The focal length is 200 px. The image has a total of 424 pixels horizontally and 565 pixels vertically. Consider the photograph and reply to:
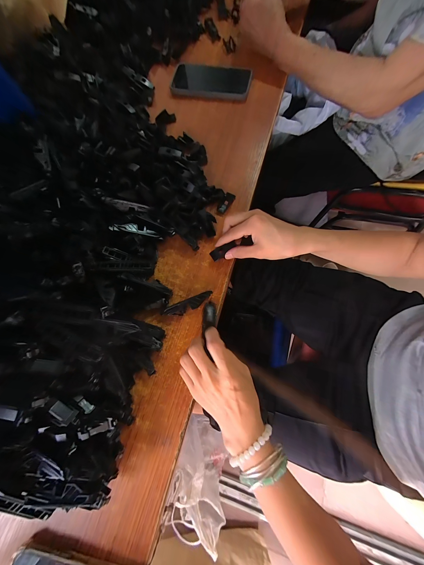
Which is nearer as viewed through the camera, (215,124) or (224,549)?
(215,124)

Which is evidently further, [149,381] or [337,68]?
[337,68]

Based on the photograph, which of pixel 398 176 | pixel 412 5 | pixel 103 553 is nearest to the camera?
pixel 103 553

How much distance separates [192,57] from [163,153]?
1.025 ft

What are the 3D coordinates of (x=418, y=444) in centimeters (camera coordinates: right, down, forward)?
(26.9, 21.1, 26.3)

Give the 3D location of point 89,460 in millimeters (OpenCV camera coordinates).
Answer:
(-137, 199, 226)

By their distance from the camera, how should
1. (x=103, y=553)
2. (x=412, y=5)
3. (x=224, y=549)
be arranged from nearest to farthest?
(x=103, y=553), (x=412, y=5), (x=224, y=549)

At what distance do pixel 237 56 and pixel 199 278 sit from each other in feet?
1.73

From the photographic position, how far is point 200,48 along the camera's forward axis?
46.6 centimetres

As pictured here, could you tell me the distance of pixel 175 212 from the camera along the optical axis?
32.5 cm

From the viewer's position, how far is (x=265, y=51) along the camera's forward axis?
1.398ft

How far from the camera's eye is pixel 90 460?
0.742 feet

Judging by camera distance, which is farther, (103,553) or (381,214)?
(381,214)

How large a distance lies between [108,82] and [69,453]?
635mm

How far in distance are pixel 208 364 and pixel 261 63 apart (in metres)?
0.63

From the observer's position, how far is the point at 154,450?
26.3cm

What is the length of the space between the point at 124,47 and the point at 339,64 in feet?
1.44

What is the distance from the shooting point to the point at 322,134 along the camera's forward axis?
1.635 feet

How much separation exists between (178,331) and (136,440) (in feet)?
0.50

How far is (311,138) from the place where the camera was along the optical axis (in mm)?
518

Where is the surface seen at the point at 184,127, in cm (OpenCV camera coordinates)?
(-5.6, -31.0, 40.4)

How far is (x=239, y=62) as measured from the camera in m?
0.46

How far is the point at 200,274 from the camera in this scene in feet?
1.07
